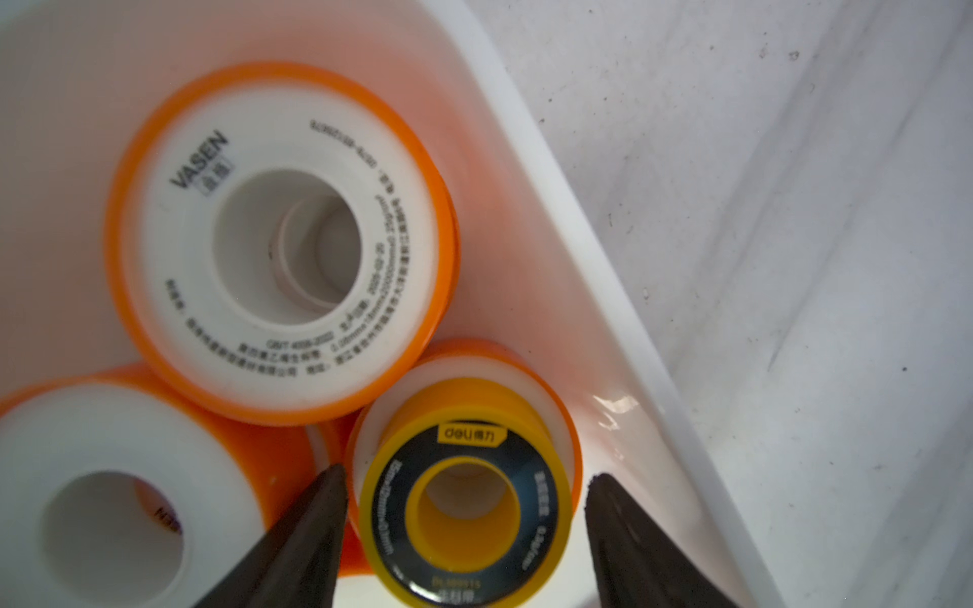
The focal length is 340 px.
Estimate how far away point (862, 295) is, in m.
0.135
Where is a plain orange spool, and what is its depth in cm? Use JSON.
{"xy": [105, 437], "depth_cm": 7.3}
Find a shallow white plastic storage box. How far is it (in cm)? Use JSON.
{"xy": [584, 252], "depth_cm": 6.2}
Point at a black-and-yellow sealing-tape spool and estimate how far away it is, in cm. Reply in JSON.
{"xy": [538, 518], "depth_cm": 9.0}
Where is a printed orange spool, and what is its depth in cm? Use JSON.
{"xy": [295, 143], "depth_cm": 7.1}
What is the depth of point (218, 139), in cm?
7.0
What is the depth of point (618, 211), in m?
0.129
